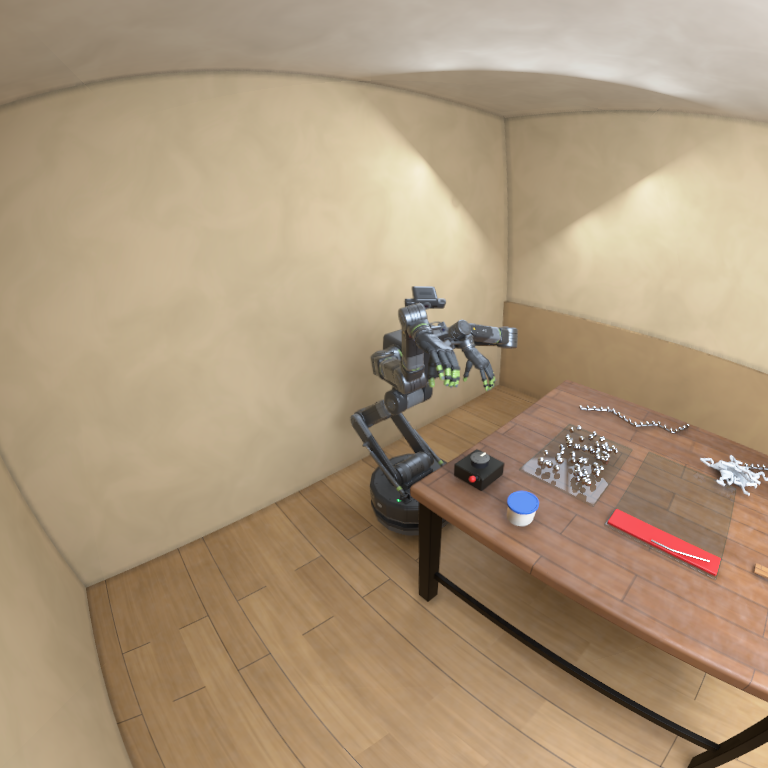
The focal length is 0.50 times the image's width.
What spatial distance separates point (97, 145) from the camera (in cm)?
113.7

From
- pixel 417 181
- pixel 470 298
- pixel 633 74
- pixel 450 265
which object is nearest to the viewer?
pixel 633 74

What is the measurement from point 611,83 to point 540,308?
1.99 m

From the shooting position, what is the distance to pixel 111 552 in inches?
66.91

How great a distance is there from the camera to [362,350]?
98.39 inches

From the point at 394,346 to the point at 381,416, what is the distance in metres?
0.49

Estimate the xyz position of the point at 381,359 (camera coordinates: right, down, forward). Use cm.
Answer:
(-1.0, -10.0, 157.2)

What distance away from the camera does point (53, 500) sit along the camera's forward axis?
142.1 centimetres

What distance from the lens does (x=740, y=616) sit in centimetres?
63.6

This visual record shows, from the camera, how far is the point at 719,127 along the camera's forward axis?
56.77 inches

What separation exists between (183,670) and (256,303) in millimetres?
1890

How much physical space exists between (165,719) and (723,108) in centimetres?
437.1

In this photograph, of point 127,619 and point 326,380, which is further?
point 326,380

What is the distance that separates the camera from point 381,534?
83.30 inches

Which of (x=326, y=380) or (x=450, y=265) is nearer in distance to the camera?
(x=326, y=380)

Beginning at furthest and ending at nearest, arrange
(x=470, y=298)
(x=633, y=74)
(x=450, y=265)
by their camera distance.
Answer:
(x=470, y=298) > (x=450, y=265) > (x=633, y=74)

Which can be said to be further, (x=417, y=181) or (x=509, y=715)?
(x=417, y=181)

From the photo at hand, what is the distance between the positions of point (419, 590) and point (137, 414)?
164.5 centimetres

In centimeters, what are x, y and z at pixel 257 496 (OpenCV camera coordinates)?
(-80.2, 71.3, 229.1)

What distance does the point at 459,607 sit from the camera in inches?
64.03

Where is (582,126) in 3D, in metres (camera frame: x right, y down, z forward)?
(1.520, -1.972, 2.226)

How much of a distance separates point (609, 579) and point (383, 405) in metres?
1.37

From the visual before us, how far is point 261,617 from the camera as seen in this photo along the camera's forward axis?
1.60m
